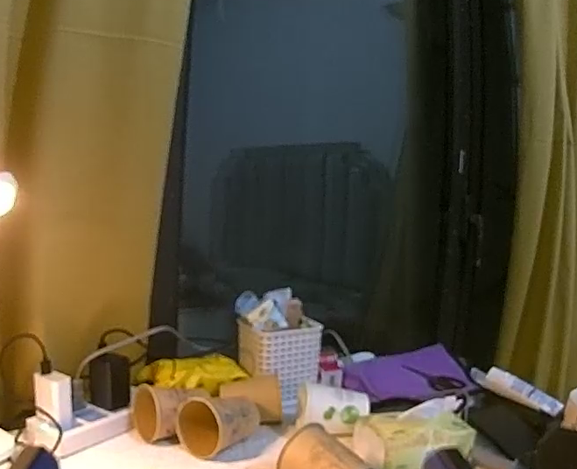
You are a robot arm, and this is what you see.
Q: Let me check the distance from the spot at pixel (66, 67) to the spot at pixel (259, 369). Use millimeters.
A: 471 millimeters
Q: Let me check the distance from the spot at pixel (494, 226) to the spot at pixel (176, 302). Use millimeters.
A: 839 millimeters
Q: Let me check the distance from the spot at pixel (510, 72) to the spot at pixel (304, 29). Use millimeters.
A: 574 millimeters
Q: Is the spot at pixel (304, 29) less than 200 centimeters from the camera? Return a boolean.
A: true
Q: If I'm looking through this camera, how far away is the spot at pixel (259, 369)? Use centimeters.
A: 72.9 centimeters
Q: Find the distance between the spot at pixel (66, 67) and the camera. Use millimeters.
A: 562 millimeters
